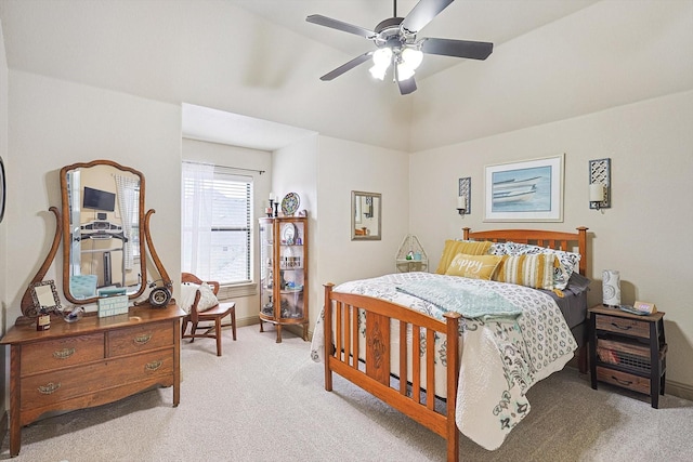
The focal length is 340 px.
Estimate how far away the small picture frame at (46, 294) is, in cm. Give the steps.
Endpoints: (47, 280), (47, 312)
Actual size: about 22.5 cm
Size in the image = 312 - 280 = 32 px
Distance = focal length * actual size / size in the image = 340 * 22.5 / 32 = 239.1 cm
